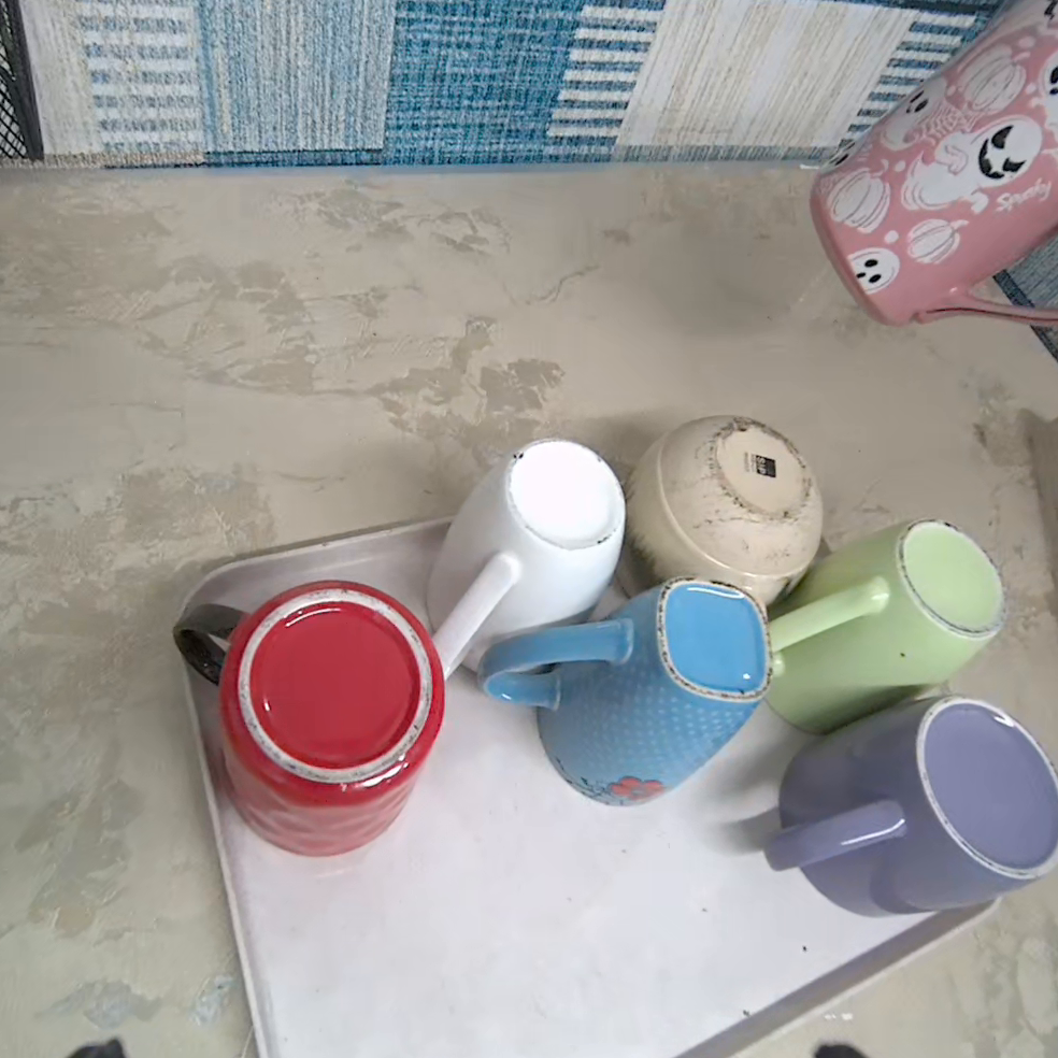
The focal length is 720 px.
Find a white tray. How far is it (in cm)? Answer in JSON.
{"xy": [500, 975], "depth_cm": 30.8}
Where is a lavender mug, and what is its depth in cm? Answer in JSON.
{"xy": [923, 800], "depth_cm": 28.8}
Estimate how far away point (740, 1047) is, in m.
0.312
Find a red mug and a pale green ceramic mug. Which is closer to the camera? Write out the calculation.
Red mug: at (328, 680), depth ≈ 25.1 cm
Pale green ceramic mug: at (894, 608), depth ≈ 32.1 cm
Compare the depths: 25.1 < 32.1
Answer: red mug
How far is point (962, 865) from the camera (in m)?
0.285
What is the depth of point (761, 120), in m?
0.599
